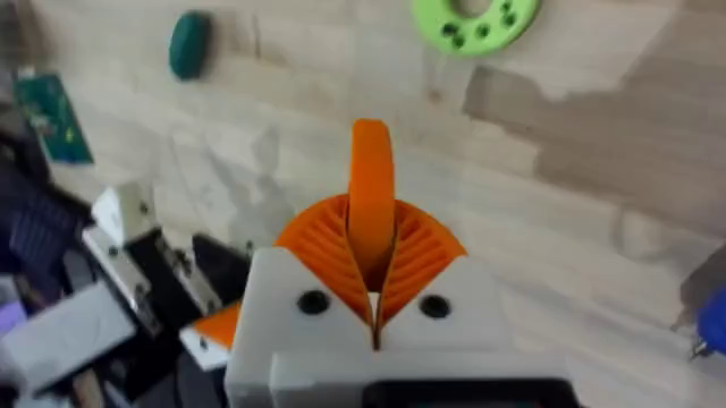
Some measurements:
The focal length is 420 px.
Q: For the surface at (119, 332) and the surface at (99, 126), whose distance to the camera is larger?
A: surface at (99, 126)
Q: For the surface at (285, 292) and the surface at (427, 62), whose distance to the camera is larger?
A: surface at (427, 62)
Q: For the surface at (241, 95) and the surface at (528, 230), whose distance to the camera is larger?
A: surface at (241, 95)
Q: What distance is the surface at (75, 71) from the camera at, in centimetres?
A: 61.8
